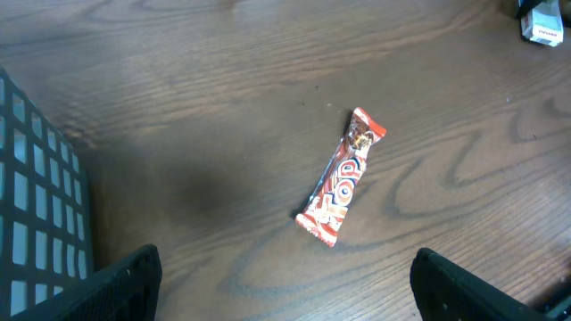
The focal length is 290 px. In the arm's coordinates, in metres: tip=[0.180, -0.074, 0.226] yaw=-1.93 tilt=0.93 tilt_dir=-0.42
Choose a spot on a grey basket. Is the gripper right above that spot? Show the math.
Grey basket: at (46, 252)
Going straight down, the gripper lands at: (266, 293)
Error right in the image ≈ -0.159 m
Error up in the image ≈ 0.019 m
Image right, in the arm's axes = (cos(yaw), sin(yaw)) = (cos(-1.93), sin(-1.93)) = (-0.352, -0.936)
Image up, in the arm's axes = (-sin(yaw), cos(yaw)) = (0.936, -0.352)
Move = error right · image right + error up · image up = -0.159 · (-0.352, -0.936) + 0.019 · (0.936, -0.352) = (0.074, 0.142) m
Goal = tip + move = (0.180, -0.074) + (0.074, 0.142) = (0.254, 0.068) m
Length of the move = √(0.074² + 0.142²) = 0.160 m
Lined up (within 0.02 m)? 0.160 ≥ 0.02, so no
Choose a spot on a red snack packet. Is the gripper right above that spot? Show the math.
Red snack packet: at (322, 217)
Going straight down, the gripper lands at: (266, 293)
Error right in the image ≈ 0.062 m
Error up in the image ≈ 0.082 m
Image right, in the arm's axes = (cos(yaw), sin(yaw)) = (cos(-1.93), sin(-1.93)) = (-0.352, -0.936)
Image up, in the arm's axes = (-sin(yaw), cos(yaw)) = (0.936, -0.352)
Move = error right · image right + error up · image up = 0.062 · (-0.352, -0.936) + 0.082 · (0.936, -0.352) = (0.055, -0.087) m
Goal = tip + move = (0.180, -0.074) + (0.055, -0.087) = (0.235, -0.161) m
Length of the move = √(0.055² + (-0.087)²) = 0.103 m
Lined up (within 0.02 m)? 0.103 ≥ 0.02, so no
